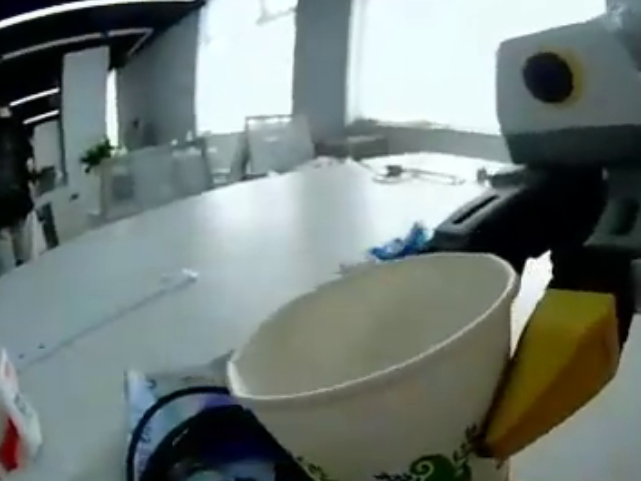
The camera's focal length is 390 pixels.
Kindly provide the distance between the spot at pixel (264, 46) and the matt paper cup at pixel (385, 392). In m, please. 3.929
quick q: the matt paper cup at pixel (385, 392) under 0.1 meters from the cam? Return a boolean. true
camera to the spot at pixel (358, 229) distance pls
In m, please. 0.649
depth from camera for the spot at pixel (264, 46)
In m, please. 3.423
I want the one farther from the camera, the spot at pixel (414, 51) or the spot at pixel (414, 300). spot at pixel (414, 51)
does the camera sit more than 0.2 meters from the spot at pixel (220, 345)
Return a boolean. true
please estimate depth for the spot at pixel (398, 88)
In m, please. 2.561
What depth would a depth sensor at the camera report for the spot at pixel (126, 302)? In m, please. 0.457
